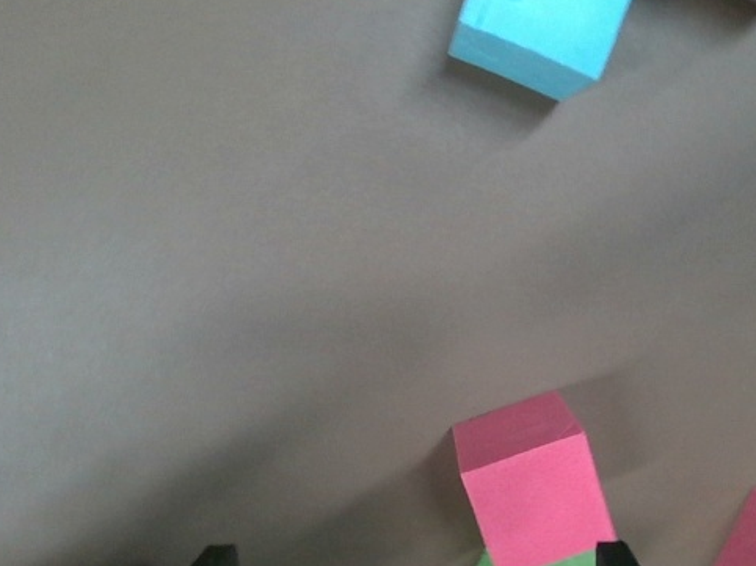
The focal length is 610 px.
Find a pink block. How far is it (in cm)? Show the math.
Position in the image: (526, 464)
Edge pixels: (506, 408), (559, 558)
Span in the image = sqrt((559 - 506)^2 + (558 - 408)^2) = 159 px
Physical span ≈ 7.8 cm
Depth = focal length * physical span / span in the image = 610 * 7.8 / 159 = 29.9 cm
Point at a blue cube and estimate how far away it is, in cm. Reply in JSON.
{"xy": [543, 13], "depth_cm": 23.1}
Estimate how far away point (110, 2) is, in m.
0.27
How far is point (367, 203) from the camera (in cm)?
29.6
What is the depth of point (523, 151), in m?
0.30
